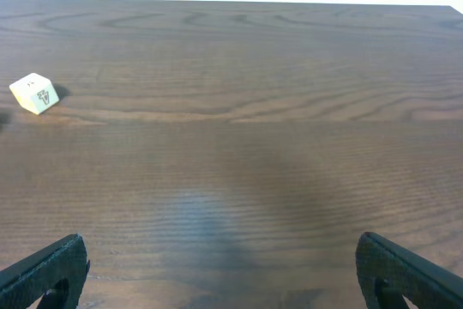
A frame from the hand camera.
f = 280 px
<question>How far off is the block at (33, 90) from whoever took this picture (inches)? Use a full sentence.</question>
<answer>The block at (33, 90) sits 11.6 inches from the camera.</answer>
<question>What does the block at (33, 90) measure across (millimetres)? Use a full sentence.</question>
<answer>The block at (33, 90) is approximately 42 millimetres in width.</answer>
